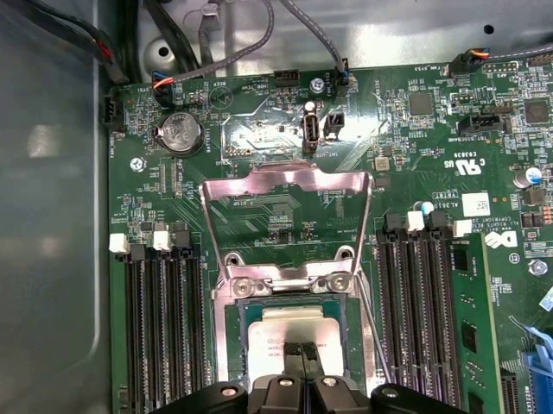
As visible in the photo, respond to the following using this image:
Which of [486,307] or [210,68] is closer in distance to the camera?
[486,307]

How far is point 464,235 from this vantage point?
150 mm

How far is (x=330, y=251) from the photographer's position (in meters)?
0.169

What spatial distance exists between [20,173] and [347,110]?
0.473 feet

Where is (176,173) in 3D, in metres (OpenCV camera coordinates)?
(-0.050, -0.019, 0.174)

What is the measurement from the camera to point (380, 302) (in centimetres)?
16.4

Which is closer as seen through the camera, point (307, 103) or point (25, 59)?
point (25, 59)

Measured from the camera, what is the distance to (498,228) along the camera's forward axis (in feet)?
0.550

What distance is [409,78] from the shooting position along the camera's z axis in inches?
6.91

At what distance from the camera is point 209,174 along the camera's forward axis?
174 mm

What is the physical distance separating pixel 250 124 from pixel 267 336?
105 millimetres

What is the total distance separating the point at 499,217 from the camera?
0.551 feet

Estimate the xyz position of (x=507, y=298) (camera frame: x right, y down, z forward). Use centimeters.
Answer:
(11.3, 4.2, 16.5)

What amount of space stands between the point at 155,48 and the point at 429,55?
0.509ft

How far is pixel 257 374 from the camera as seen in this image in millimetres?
155

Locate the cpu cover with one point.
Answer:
(284, 178)

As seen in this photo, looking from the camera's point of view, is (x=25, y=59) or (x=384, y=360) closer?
(x=25, y=59)

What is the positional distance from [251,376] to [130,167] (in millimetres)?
119

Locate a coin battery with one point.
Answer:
(177,131)
